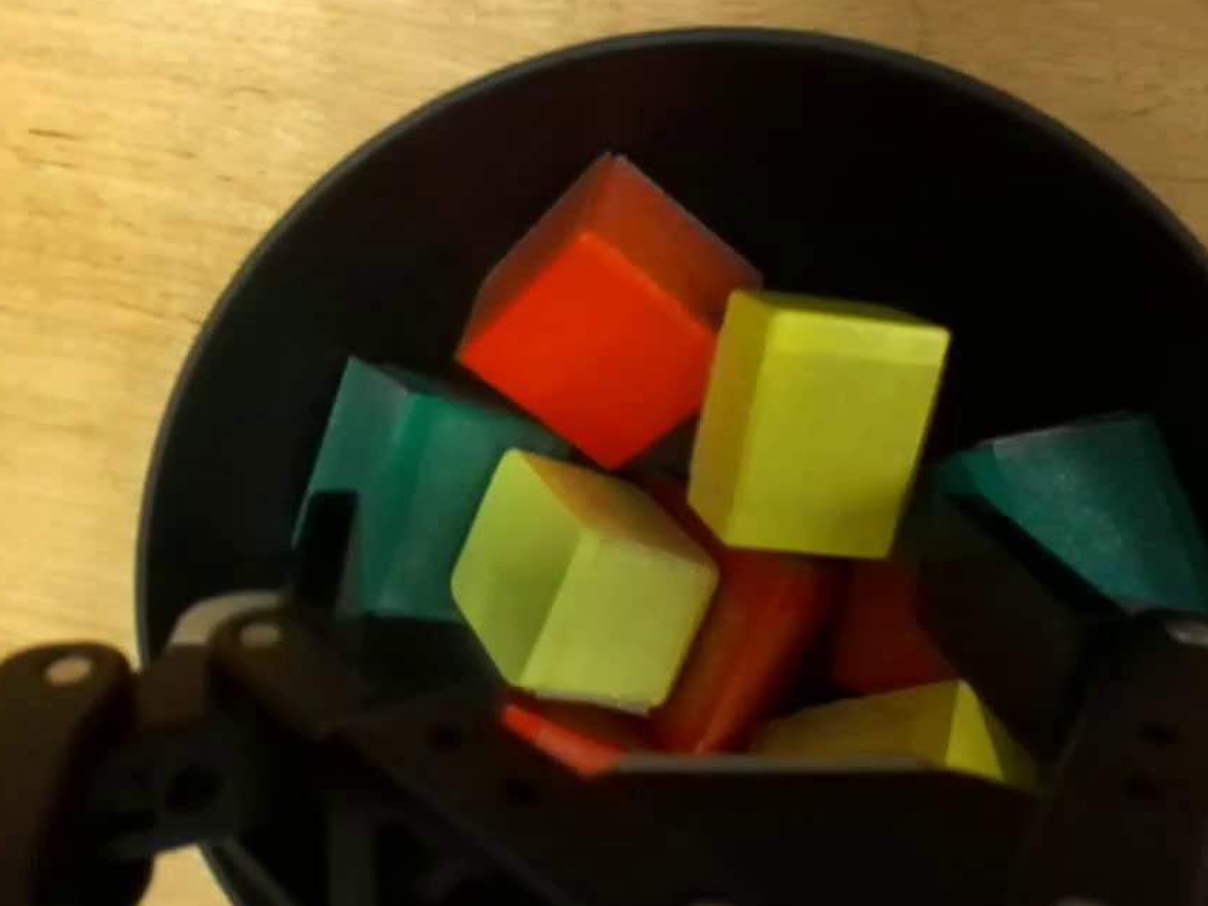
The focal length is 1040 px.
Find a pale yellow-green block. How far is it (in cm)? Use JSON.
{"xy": [824, 374], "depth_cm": 15.6}
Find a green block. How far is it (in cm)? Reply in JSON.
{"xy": [413, 438], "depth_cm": 18.2}
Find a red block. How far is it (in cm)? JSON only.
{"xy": [604, 292], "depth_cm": 17.2}
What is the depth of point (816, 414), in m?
0.16
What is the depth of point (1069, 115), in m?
0.20
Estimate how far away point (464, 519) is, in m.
0.19
